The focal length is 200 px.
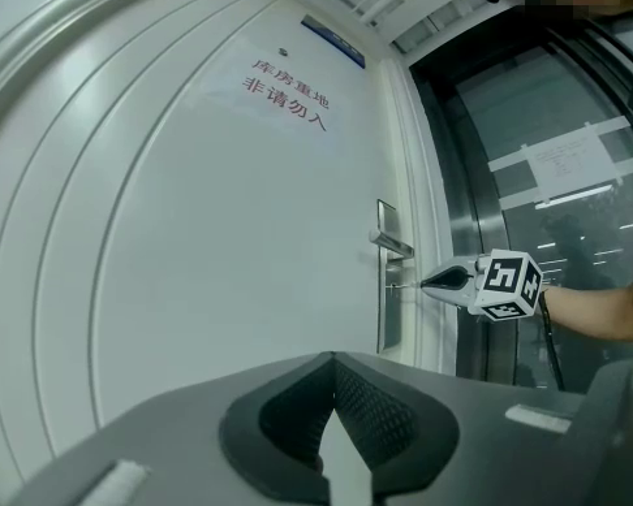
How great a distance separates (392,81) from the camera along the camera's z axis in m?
0.62

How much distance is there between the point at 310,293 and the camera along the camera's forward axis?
0.956 ft

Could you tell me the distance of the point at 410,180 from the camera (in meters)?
0.48

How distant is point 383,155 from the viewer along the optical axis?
0.48 meters

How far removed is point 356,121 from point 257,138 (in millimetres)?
296

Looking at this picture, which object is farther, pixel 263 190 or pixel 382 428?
pixel 263 190

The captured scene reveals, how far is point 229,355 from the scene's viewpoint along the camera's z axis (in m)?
0.21

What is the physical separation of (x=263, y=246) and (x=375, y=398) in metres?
0.23

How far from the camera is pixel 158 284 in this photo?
0.18m

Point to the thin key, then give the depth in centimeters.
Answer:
(401, 286), 40.4 centimeters

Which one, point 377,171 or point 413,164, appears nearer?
point 377,171

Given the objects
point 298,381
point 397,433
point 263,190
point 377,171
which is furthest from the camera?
point 377,171

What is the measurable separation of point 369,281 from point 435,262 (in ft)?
0.70

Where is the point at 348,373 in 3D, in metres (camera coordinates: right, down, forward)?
(0.015, 0.061, 0.088)

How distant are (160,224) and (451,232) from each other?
0.78m

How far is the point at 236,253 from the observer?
24.1cm

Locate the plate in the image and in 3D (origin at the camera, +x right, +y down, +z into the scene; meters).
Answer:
(384,318), at (0.136, 0.132, 0.367)

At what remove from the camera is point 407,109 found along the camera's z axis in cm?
57.6

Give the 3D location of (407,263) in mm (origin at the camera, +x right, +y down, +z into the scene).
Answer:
(207, 24, 421)
